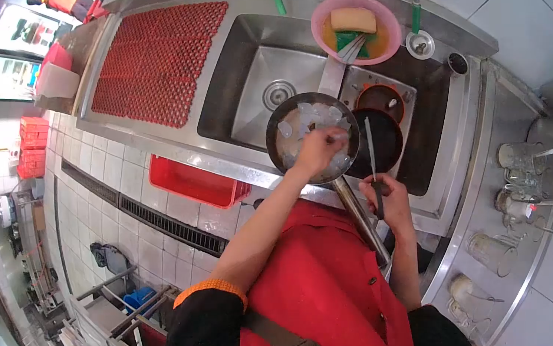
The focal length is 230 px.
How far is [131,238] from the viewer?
5.730 ft

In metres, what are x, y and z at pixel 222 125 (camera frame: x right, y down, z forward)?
(-0.191, -0.167, 0.774)

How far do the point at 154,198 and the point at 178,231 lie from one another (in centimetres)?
32.3

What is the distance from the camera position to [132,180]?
1.648 meters

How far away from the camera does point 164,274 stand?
1680mm

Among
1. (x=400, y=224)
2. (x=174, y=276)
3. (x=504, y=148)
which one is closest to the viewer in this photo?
(x=400, y=224)

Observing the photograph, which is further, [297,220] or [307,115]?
[307,115]

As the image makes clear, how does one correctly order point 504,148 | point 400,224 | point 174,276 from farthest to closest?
point 174,276
point 504,148
point 400,224

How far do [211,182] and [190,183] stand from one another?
14.2cm

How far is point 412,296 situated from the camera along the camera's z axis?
34.0 centimetres

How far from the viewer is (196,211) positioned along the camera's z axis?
157.2 cm

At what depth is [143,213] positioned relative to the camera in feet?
5.611

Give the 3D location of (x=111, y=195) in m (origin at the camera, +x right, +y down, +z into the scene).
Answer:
(-1.589, 0.189, 1.756)

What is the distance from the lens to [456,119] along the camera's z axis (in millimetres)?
475

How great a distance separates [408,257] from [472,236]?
1.088 feet

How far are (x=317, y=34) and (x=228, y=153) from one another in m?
0.373

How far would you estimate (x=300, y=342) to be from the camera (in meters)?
0.199

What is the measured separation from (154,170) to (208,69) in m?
0.928

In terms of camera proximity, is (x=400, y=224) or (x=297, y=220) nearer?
(x=400, y=224)

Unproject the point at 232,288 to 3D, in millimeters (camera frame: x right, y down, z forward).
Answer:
(-68, 167, 299)

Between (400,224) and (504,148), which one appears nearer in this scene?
(400,224)

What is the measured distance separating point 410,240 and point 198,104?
62.0 cm

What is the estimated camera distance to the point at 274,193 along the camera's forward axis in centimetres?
39.4
